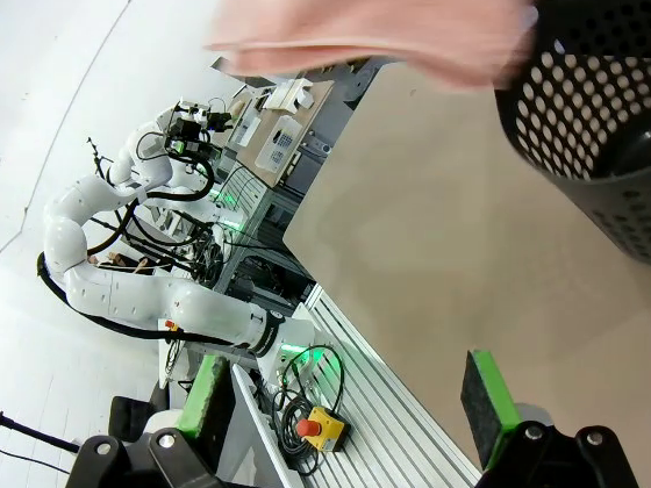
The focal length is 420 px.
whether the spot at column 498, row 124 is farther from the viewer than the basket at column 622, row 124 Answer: Yes
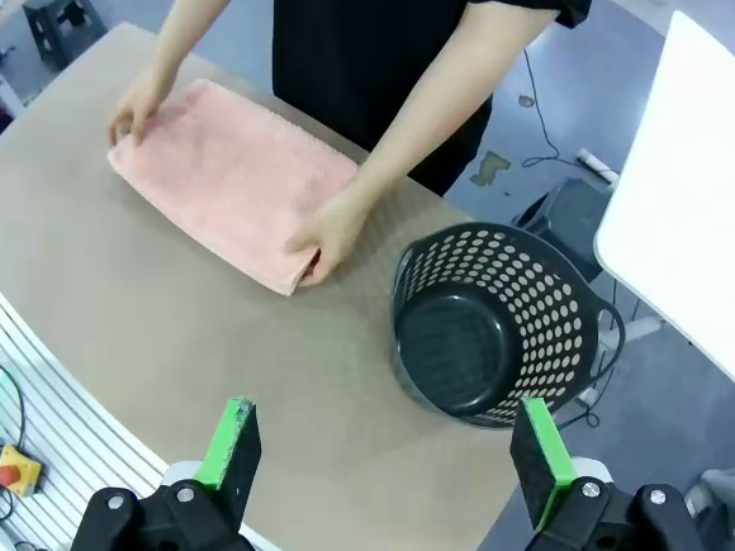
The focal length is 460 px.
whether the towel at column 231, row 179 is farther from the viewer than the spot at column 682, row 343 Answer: No
